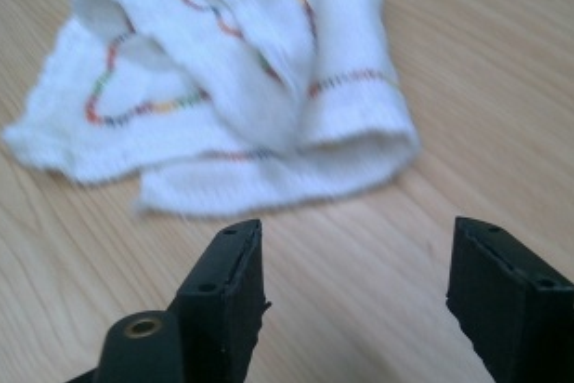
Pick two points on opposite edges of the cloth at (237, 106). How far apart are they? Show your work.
Actual size ~ 16.5 cm
Endpoints: (25, 106), (405, 106)
Size in pixels = 405 - 25 = 380 px
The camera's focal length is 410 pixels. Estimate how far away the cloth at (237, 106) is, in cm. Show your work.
Depth = focal length * actual size / size in pixels = 410 * 16.5 / 380 = 17.8 cm
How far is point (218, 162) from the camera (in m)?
0.167
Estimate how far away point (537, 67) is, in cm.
21.4
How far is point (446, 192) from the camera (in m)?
0.168
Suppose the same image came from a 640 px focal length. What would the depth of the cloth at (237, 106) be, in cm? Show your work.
Depth = focal length * actual size / size in pixels = 640 * 16.5 / 380 = 27.8 cm
